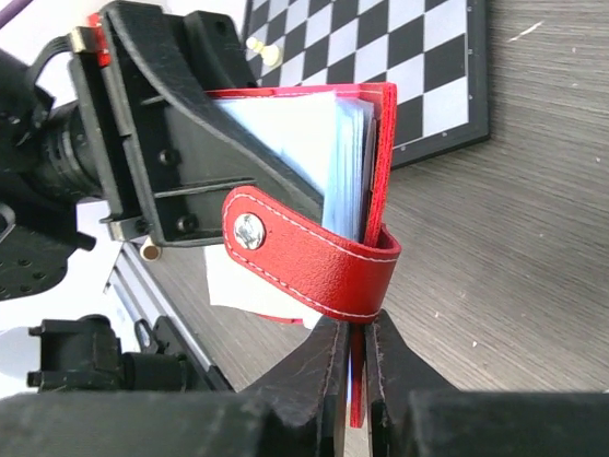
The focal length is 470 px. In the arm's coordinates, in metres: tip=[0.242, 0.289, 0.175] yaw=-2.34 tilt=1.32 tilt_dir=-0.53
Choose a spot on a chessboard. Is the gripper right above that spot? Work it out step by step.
Chessboard: pixel (407, 43)
Spot straight below the gripper: (357, 317)
Gap right in the picture ~ -0.069 m, ignoring height (the point only appears right of the landing spot because of the viewpoint)
Gap up in the picture ~ 0.251 m
Picture right, in the arm's axes = (cos(yaw), sin(yaw)) = (cos(-2.34), sin(-2.34)) = (-0.696, -0.718)
Picture up, in the arm's axes = (-sin(yaw), cos(yaw)) = (0.718, -0.696)
Move = gap right * picture right + gap up * picture up = -0.069 * (-0.696, -0.718) + 0.251 * (0.718, -0.696) = (0.228, -0.125) m
New position = tip + move = (0.242, 0.289) + (0.228, -0.125) = (0.470, 0.164) m
Length of the move = sqrt(0.228**2 + (-0.125)**2) = 0.260 m
Lined up (within 0.02 m)? 0.260 >= 0.02, so no
